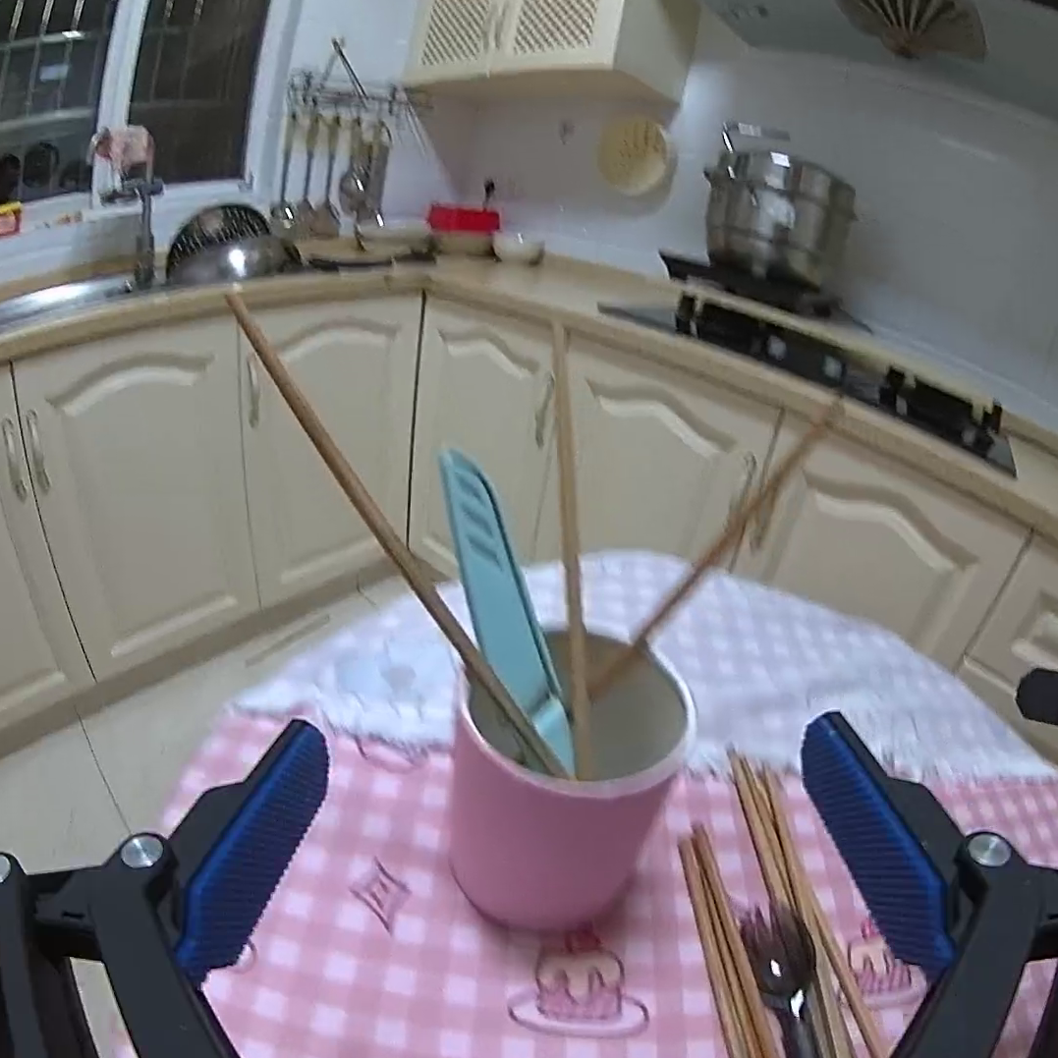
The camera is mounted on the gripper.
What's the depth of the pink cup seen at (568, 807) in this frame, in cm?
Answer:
Depth: 16.7 cm.
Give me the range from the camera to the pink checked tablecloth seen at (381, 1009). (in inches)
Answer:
The camera is 6.9 in from the pink checked tablecloth seen at (381, 1009).
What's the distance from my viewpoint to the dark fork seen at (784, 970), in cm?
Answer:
20.4 cm from the camera.
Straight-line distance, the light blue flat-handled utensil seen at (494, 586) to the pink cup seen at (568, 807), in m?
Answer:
That's roughly 0.081 m.
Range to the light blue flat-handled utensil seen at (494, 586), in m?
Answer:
Roughly 0.210 m.
